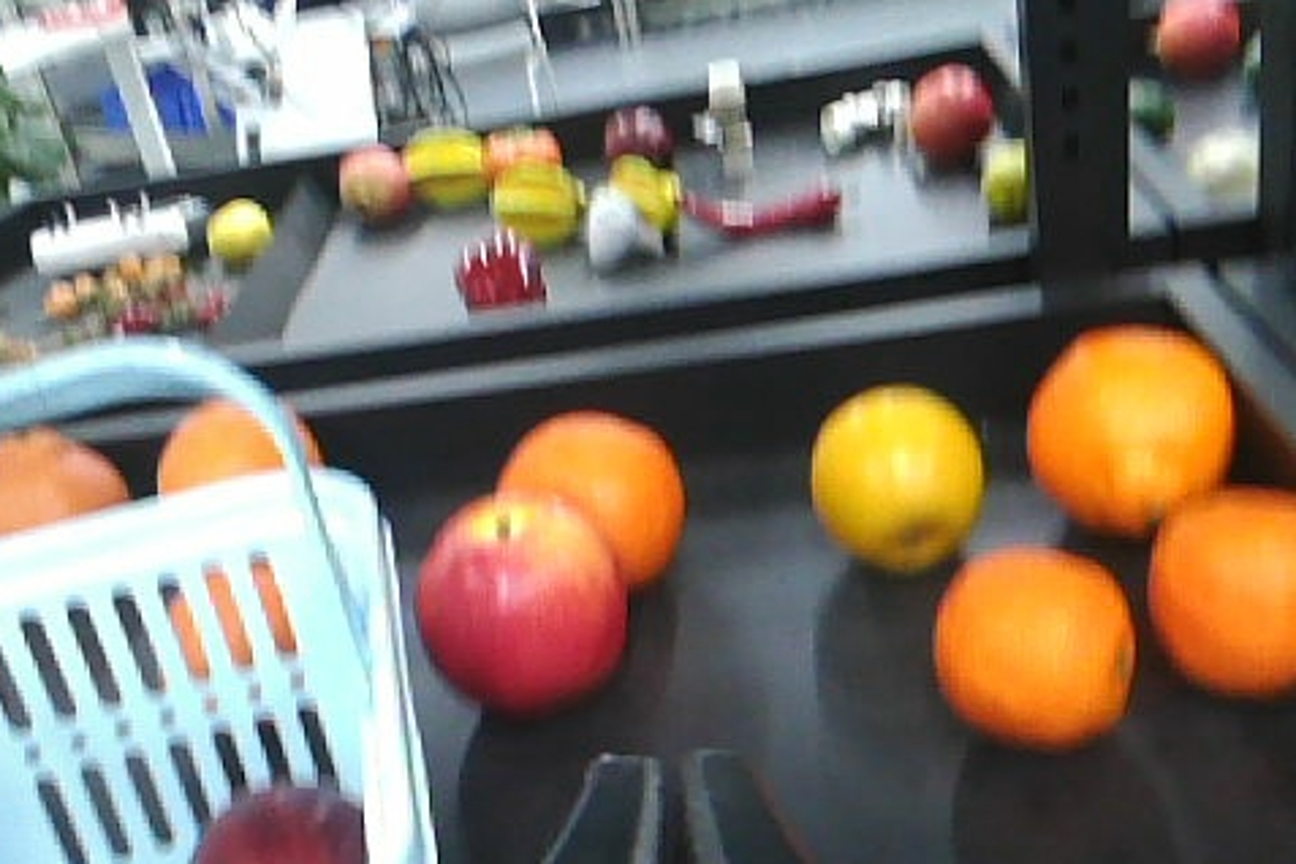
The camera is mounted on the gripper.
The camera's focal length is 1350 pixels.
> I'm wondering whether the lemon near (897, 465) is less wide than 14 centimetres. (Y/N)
Y
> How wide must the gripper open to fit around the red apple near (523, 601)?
It measures about 9.1 centimetres.
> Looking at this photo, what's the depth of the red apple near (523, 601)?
Its depth is about 56.8 centimetres.
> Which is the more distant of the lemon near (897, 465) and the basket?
The lemon is the more distant one.
